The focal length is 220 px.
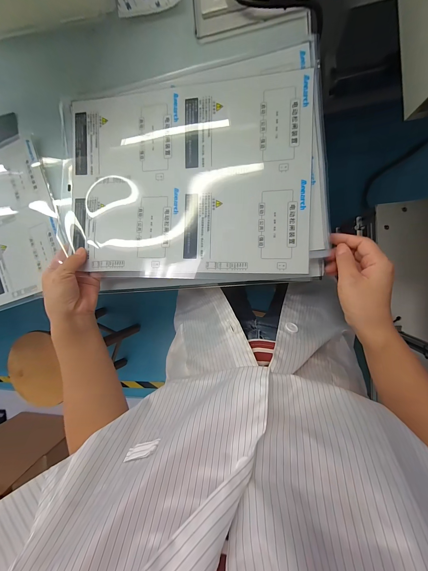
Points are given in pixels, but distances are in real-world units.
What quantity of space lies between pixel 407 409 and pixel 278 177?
1.074 feet

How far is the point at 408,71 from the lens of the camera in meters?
0.329

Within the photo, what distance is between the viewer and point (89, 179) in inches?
13.96

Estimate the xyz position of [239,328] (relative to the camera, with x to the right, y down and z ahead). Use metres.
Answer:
(0.040, 0.066, 0.342)

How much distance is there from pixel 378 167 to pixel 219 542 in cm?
99.1

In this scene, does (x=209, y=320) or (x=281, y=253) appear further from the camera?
(x=209, y=320)

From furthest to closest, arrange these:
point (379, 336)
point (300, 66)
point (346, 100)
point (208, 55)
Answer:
point (346, 100), point (208, 55), point (300, 66), point (379, 336)

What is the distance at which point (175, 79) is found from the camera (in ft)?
1.080

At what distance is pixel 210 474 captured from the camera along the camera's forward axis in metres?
0.180

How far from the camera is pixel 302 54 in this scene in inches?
11.70

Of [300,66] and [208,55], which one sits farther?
[208,55]

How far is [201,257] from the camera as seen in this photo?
325 millimetres

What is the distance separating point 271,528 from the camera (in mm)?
135

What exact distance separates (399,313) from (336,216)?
44.1 centimetres

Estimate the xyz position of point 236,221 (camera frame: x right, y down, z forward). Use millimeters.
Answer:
(33, -92, 323)

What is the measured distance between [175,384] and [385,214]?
2.120 ft

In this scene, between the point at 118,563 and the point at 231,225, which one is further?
the point at 231,225

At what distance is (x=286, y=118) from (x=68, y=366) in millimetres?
465

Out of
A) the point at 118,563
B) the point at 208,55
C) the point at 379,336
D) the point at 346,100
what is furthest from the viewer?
the point at 346,100

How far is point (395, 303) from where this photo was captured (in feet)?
1.957

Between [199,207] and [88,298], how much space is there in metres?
0.215

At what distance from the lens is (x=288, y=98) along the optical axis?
302 millimetres

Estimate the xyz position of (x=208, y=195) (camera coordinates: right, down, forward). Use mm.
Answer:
(-9, -132, 329)
